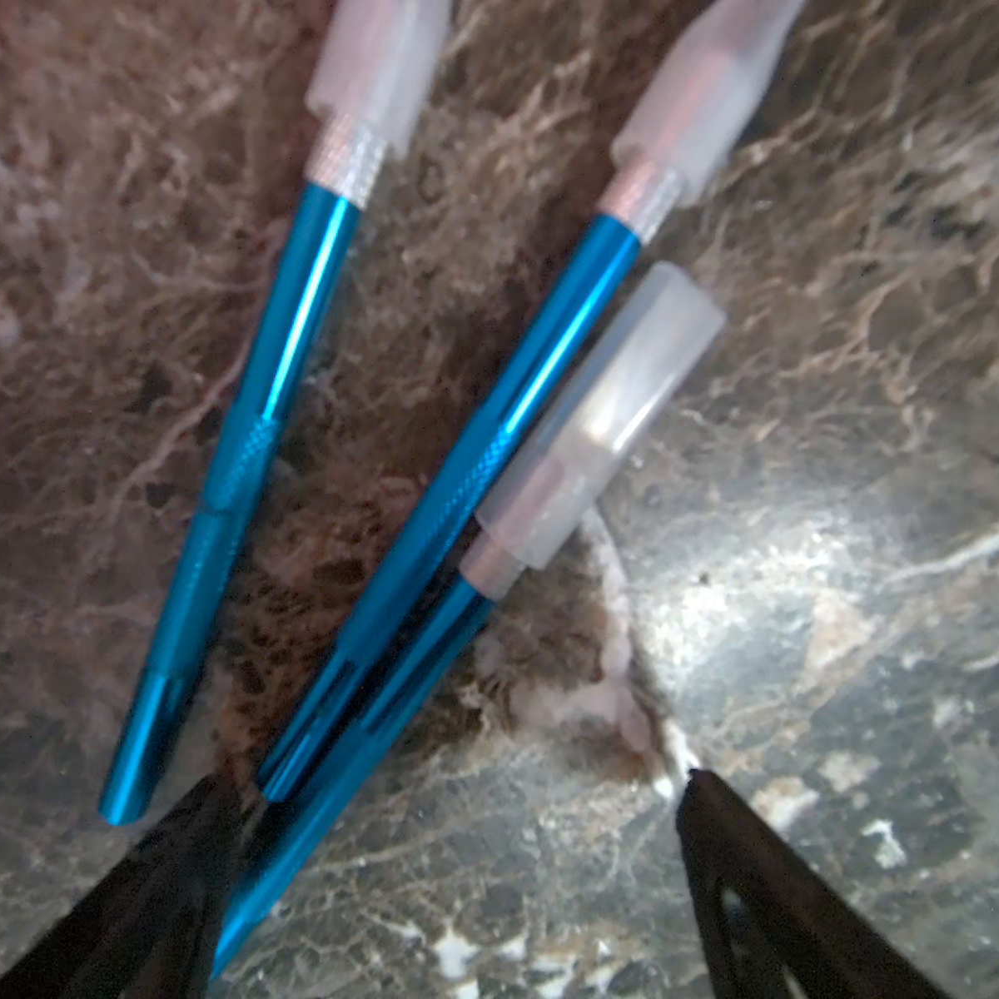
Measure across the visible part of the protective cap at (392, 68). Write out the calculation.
Real span ~ 1.3 cm
Opposite edges: (323, 46), (431, 81)
Apparent span = sqrt((431 - 323)**2 + (81 - 46)**2) = 114 px
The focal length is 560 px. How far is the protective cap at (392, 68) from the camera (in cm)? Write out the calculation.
Distance from the camera = focal length * real span / apparent span = 560 * 1.3 / 114 = 6.4 cm
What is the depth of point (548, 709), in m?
0.099
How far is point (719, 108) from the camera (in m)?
0.069
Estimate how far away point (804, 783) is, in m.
0.107
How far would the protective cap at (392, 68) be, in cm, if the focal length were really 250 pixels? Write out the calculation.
Distance from the camera = focal length * real span / apparent span = 250 * 1.3 / 114 = 2.9 cm
